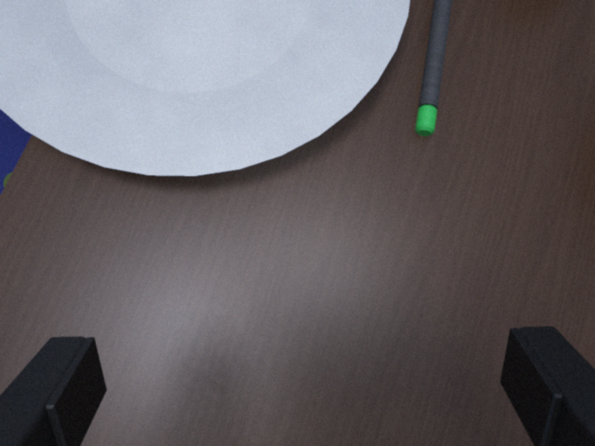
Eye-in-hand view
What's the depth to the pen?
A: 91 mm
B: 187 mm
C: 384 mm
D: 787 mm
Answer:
B
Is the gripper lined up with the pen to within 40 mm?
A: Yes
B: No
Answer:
B
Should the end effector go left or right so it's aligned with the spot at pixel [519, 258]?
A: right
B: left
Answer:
A
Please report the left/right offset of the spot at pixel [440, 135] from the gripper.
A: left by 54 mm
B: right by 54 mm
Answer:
B
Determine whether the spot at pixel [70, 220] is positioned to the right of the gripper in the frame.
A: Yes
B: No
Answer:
B
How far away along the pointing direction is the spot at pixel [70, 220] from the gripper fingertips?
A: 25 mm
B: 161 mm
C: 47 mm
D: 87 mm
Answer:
D
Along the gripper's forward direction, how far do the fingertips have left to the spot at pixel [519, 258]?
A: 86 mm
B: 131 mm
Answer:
A
